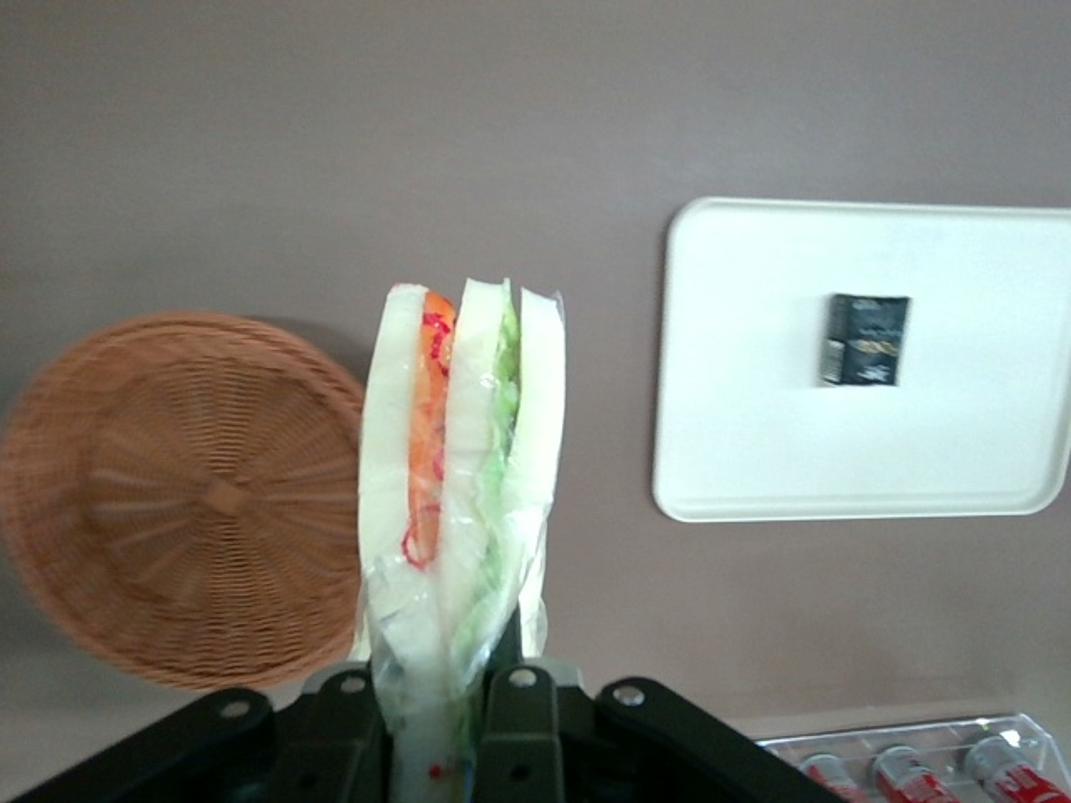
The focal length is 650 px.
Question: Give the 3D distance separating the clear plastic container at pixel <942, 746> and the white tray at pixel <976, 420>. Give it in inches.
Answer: 13

